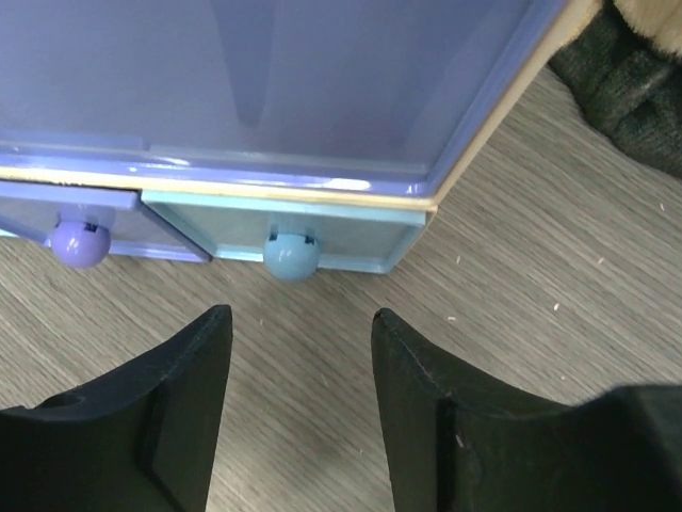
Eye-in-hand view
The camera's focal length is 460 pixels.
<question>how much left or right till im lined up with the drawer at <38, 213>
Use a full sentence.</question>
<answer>Taken left-right from the claw, the drawer at <38, 213> is located 3.1 inches left.</answer>
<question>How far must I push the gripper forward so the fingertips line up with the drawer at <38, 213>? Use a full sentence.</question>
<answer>The remaining forward travel before the fingers are even with the drawer at <38, 213> is 0.8 inches.</answer>
